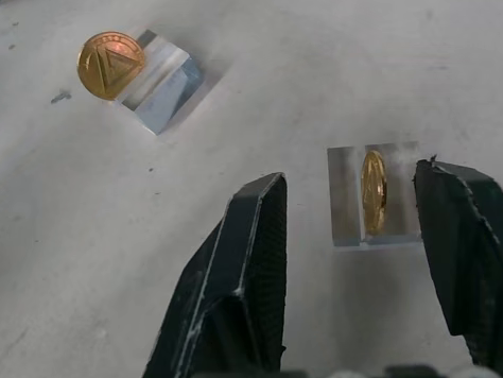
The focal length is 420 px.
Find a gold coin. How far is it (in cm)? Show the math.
Pixel: (113, 57)
Opposite edges: (85, 86), (131, 37)
Apparent span = √((131 - 85)² + (86 - 37)²) = 67 px
Real span ≈ 2.3 cm
Distance from the camera = focal length × real span / apparent span = 420 × 2.3 / 67 = 14.4 cm
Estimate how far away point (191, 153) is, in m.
0.146
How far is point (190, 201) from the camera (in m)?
0.138
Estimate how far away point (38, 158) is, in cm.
15.0
